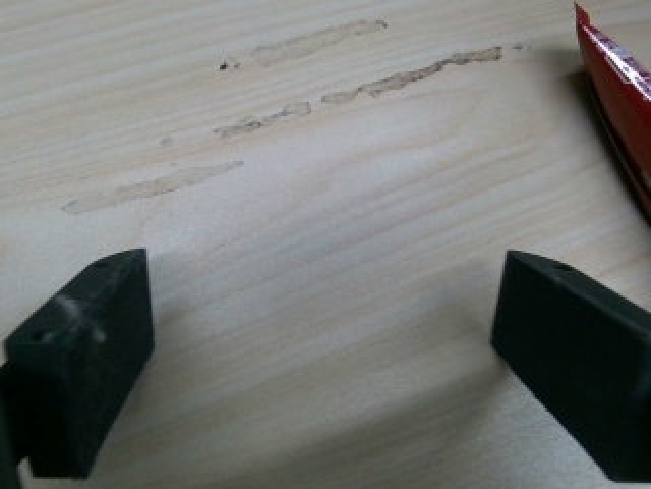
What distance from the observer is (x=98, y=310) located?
6.6 centimetres

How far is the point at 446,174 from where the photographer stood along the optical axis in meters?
0.12

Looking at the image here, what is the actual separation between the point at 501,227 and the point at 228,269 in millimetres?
71

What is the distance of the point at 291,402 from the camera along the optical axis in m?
0.10

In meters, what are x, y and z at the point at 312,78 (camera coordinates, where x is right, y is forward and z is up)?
(-0.004, 0.134, 0.050)

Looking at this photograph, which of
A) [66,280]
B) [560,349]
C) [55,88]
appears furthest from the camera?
[55,88]

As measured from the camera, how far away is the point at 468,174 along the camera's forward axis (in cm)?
12.4

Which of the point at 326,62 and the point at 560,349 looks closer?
the point at 560,349

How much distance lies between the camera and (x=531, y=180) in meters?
0.12

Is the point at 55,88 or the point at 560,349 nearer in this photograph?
the point at 560,349

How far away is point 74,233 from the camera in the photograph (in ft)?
0.35

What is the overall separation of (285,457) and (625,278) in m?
0.09

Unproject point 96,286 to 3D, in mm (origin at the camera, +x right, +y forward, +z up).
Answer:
(-39, 71, -7)

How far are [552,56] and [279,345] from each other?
0.12 m

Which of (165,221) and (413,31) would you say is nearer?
(165,221)

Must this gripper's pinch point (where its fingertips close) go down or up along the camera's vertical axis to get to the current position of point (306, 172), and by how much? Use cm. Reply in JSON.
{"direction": "up", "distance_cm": 2.7}

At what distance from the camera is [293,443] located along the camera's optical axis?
9.3 centimetres

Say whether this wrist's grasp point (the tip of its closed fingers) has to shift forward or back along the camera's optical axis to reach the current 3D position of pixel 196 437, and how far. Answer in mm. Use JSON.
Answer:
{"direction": "back", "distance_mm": 22}

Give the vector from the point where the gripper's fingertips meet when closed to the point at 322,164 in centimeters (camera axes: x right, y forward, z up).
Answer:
(0.0, 0.8, 3.0)

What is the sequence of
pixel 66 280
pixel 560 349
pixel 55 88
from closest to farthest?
pixel 560 349, pixel 66 280, pixel 55 88

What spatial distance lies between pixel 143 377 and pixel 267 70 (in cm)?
9.4

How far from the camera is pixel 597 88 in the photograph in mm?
132

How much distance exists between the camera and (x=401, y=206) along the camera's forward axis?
0.12 meters

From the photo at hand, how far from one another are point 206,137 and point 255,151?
0.01m

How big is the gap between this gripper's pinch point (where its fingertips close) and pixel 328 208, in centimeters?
1.7

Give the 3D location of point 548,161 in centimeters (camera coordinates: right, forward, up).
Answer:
(6.1, 12.8, 2.3)
